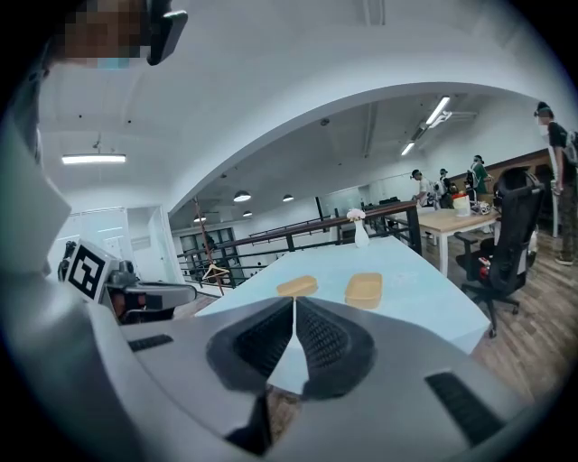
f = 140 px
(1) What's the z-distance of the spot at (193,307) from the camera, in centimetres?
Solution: 203.7
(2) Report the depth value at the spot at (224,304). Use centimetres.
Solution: 56.6
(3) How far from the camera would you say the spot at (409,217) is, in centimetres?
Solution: 105.0
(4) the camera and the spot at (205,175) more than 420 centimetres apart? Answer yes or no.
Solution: no
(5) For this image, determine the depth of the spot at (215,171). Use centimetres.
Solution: 189.6
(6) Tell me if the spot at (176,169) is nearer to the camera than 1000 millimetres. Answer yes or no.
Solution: no
